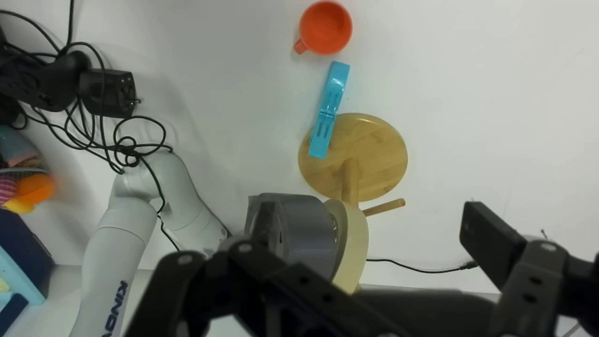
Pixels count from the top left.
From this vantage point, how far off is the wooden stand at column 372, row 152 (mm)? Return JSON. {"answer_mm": 504}
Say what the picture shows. The picture shows a robot's view of a white surface holding an orange cup, a blue clothespin and a wooden stand, with a white robot arm and black cables to the left.
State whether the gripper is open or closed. The gripper is open.
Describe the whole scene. A white surface is seen from above, with a small orange cup, a blue clothespin and a wooden stand with a round base and pegs on it. A white robot arm and tangled black cables are on the left, next to some colorful items at the edge. Black gripper fingers reach in from the bottom of the view.
